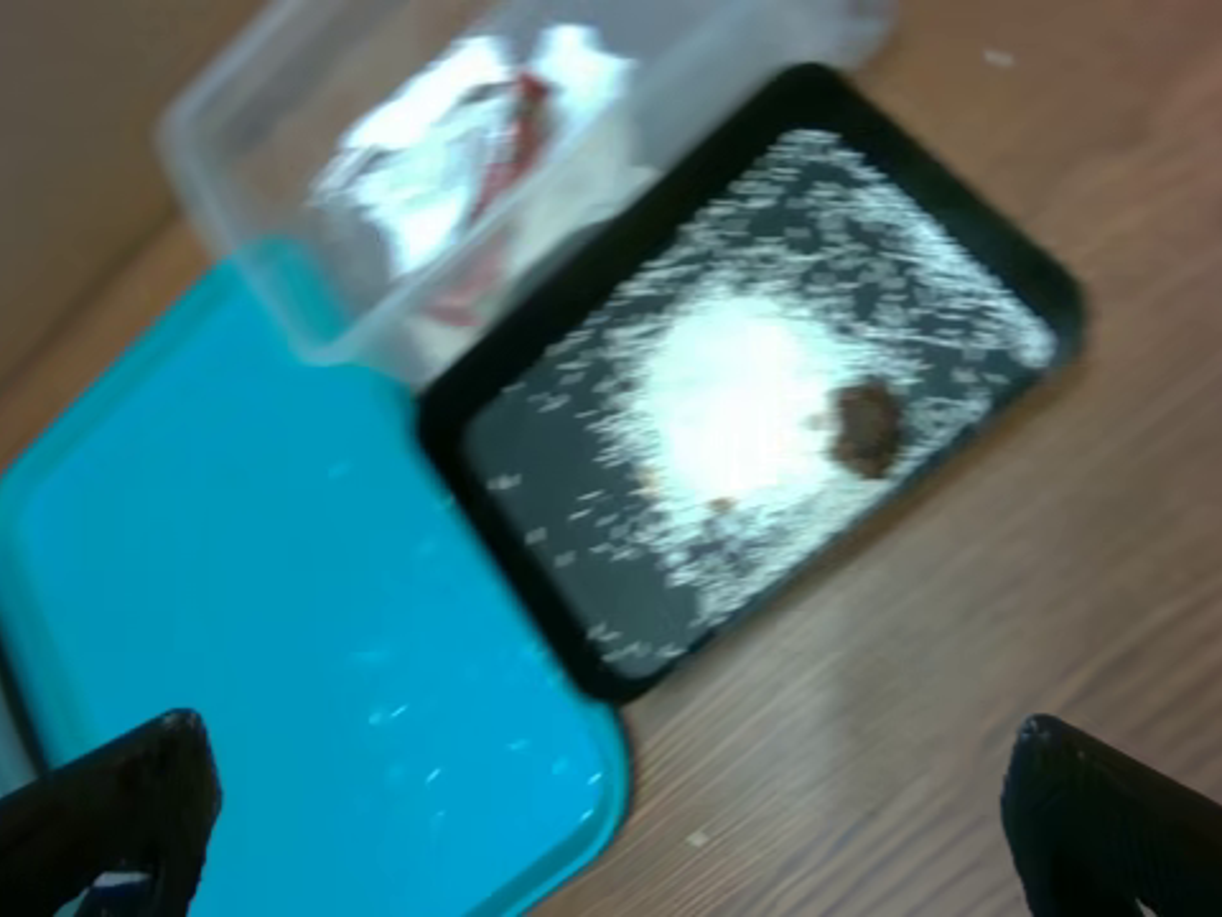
Planning a pinch grasp: is the black tray at pixel (808, 205) narrower than the 80 mm finger gap?
A: Yes B: No
B: No
What distance separates the black tray at pixel (808, 205) from the camera?
A: 410 mm B: 254 mm C: 660 mm
A: 410 mm
Longest visible extent of the black tray at pixel (808, 205)?
A: 278 mm B: 173 mm
A: 278 mm
